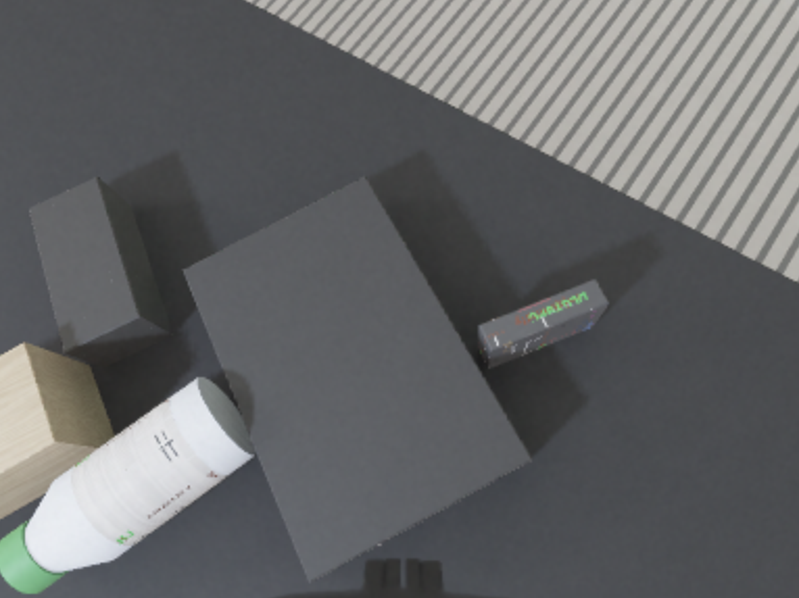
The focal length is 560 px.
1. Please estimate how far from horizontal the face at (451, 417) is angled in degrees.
0
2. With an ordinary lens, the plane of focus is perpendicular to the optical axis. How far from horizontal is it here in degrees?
21
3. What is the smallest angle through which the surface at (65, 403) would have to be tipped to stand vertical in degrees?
0
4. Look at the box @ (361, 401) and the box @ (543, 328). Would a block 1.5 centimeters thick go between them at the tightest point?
No
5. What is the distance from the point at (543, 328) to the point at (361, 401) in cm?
8.7
